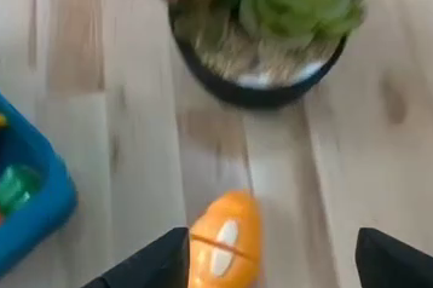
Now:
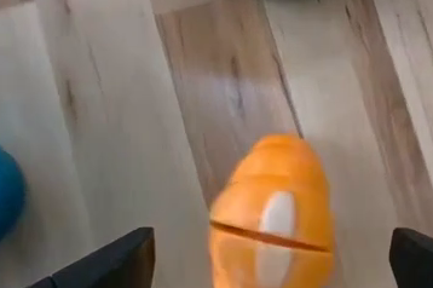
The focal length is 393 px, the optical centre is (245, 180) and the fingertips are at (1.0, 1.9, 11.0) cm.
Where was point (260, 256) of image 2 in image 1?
[214, 255]
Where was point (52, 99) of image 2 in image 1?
[104, 153]
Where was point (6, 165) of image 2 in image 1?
[73, 186]
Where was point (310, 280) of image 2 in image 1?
[241, 276]
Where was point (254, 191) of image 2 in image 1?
[217, 218]
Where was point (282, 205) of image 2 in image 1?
[231, 227]
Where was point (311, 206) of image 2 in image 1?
[248, 230]
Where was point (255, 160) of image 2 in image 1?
[221, 202]
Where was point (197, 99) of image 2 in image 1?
[192, 165]
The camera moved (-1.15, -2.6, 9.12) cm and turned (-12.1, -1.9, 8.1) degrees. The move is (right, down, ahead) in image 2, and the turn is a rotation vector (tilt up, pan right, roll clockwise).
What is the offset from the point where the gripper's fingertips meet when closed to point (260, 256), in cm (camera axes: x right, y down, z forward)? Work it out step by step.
Same point in image 1: (214, 255)
Lens distortion: small
Without the rotation = (214, 255) rotated by (12.1, 1.9, -8.1) degrees = (232, 174)
Disparity in y = 174 - 256 = -82 px
Pixels from centre = 174 - 180 = -6 px
Depth = (focal length × move down - pixels from centre × move ahead) / disparity = (393 × (-2.6) - (-6) × 9.12) / (-82) = (-1021.8 - (-54.72)) / (-82) = -967.08 / (-82) = 11.8 cm
Right of the camera = (x - centre x) × depth / focal length = (260 - 245) × 11.8 / 393 = 0.5 cm
Down from the camera = (y - centre y) × depth / focal length = (256 - 180) × 11.8 / 393 = 2.3 cm
Offset = (right, down, depth) - fingertips = (0.5, 2.3, 11.8) - (1.0, 1.9, 11.0) = (-0.5, 0.4, 0.8) cm
Between the fingers? maybe
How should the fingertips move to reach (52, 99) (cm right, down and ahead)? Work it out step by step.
Same point in image 1: (104, 153)
Lens distortion: small
Without the rotation = (104, 153) rotated by (12.1, 1.9, -8.1) degrees = (106, 88)
Disparity in x = 106 - 52 = 54 px
Pixels from centre = 106 - 245 = -139 px
Depth = (focal length × move right - pixels from centre × move ahead) / disparity = (393 × (-1.15) - (-139) × 9.12) / 54 = (-451.95 - (-1267.68)) / 54 = 815.73 / 54 = 15.1 cm
Right of the camera = (x - centre x) × depth / focal length = (52 - 245) × 15.1 / 393 = -7.4 cm
Down from the camera = (y - centre y) × depth / focal length = (99 - 180) × 15.1 / 393 = -3.1 cm
Offset = (right, down, depth) - fingertips = (-7.4, -3.1, 15.1) - (1.0, 1.9, 11.0) = (-8.4, -5.0, 4.1) cm
Between the fingers? no
